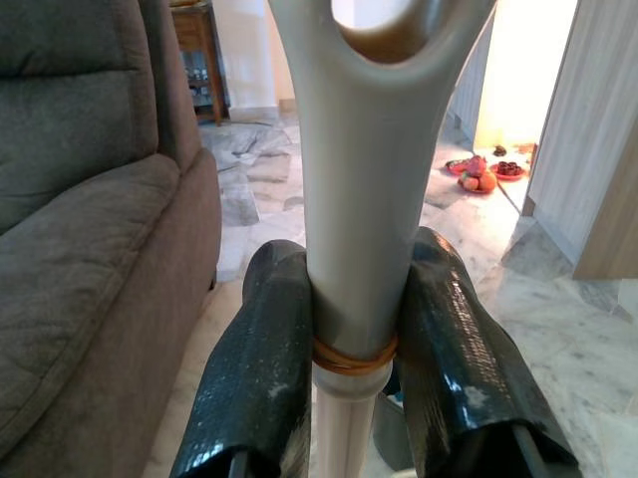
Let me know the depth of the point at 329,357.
8.7 cm
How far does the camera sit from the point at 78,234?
61.8 cm
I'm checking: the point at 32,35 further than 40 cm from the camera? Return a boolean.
true
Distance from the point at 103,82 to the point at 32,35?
15.0 cm
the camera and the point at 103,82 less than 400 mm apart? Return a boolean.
false
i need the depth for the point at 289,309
7.1 cm
